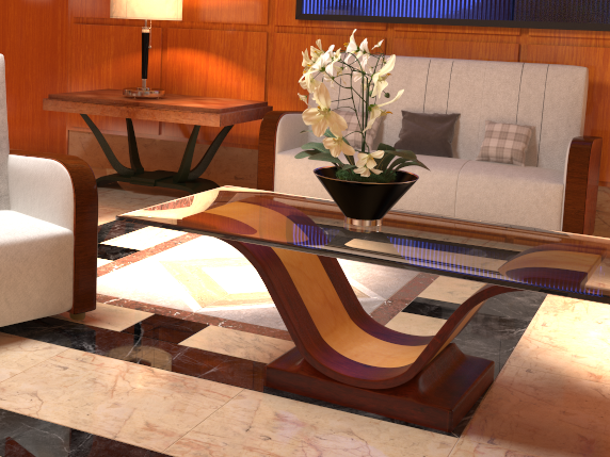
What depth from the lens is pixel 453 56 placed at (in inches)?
223

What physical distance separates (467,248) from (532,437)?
545mm

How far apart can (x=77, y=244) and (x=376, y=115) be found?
127 cm

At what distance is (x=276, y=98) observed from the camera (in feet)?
20.1

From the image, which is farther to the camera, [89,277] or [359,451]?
[89,277]

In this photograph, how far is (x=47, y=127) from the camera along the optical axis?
7325 mm

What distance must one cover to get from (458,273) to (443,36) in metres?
3.42

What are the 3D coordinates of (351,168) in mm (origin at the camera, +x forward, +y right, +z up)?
(3043, 148, 192)

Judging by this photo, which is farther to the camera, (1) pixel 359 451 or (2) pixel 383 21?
(2) pixel 383 21

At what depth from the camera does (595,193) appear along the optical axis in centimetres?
516

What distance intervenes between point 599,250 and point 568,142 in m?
2.44

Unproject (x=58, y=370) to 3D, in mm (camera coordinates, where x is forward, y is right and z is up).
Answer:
(3006, -783, -449)

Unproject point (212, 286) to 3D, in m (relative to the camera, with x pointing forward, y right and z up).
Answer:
(4.02, -0.39, -0.24)

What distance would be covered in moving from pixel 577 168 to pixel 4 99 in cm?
279

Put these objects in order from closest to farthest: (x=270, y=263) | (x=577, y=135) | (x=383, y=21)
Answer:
(x=270, y=263), (x=577, y=135), (x=383, y=21)

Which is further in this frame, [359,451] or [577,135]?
[577,135]

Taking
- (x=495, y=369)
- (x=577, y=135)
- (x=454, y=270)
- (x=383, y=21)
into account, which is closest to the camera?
(x=454, y=270)

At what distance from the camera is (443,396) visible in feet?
9.30

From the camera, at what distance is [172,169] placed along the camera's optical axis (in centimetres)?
659

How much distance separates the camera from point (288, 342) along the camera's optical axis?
340 centimetres

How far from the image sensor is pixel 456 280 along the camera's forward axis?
4337 millimetres

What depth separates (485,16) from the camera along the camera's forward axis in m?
5.49

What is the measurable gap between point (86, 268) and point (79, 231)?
15 centimetres
